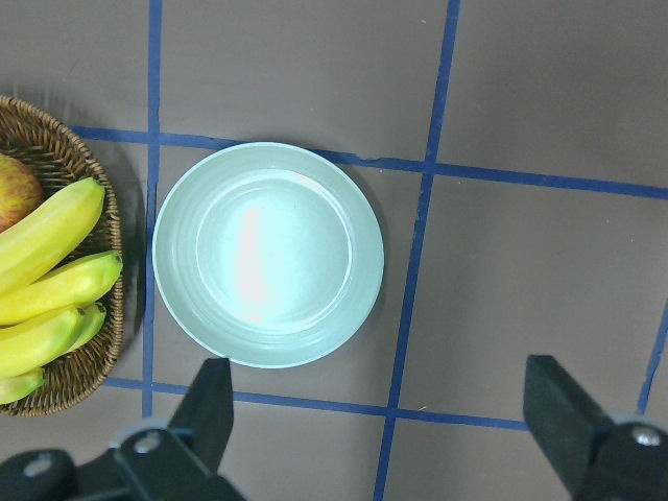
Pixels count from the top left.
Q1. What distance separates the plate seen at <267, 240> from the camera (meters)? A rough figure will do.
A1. 0.43

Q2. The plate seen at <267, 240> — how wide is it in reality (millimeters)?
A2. 197

